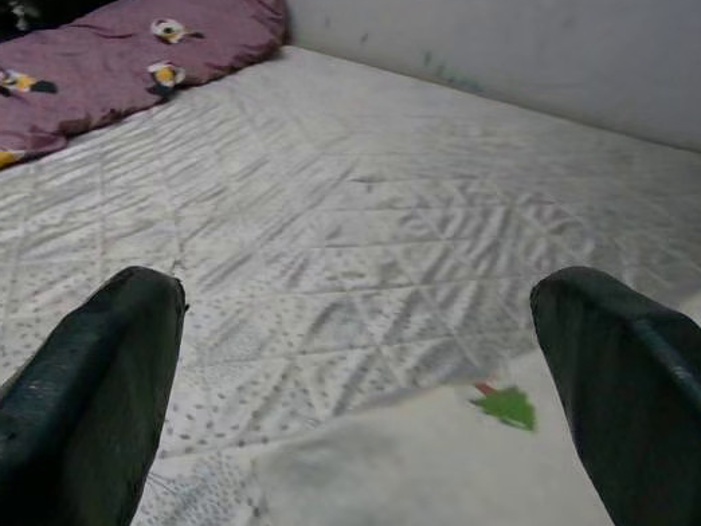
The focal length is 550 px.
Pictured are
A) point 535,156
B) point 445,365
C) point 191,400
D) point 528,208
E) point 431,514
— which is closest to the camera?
point 431,514

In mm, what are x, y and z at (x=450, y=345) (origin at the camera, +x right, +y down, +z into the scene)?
(114, 94, 636)

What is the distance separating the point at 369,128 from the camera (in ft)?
3.672

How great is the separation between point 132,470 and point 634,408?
0.069 m

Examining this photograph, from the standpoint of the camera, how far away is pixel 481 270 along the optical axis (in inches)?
30.26

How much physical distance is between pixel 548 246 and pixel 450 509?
0.575 metres

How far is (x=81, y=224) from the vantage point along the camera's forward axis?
0.720m

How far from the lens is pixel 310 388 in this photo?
55.4cm

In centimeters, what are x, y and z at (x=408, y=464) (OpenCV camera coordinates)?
(4.0, 14.0, 38.5)

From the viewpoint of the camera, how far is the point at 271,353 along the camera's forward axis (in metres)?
0.582

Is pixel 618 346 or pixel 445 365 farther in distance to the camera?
pixel 445 365

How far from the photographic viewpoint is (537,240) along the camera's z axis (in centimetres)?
85.6

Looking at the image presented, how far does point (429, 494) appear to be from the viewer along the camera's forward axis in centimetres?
36.6

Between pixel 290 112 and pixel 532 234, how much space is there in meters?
0.556

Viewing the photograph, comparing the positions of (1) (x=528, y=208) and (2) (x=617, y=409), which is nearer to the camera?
(2) (x=617, y=409)

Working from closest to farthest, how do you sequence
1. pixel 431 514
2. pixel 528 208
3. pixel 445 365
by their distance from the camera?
pixel 431 514 → pixel 445 365 → pixel 528 208

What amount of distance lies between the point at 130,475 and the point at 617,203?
1.060m

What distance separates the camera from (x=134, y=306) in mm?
78

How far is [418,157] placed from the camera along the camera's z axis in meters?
1.036

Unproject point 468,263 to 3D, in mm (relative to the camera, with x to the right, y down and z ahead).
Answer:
(163, 1, 776)

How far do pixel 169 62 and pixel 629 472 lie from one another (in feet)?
4.173

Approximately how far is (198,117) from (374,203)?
1.378ft
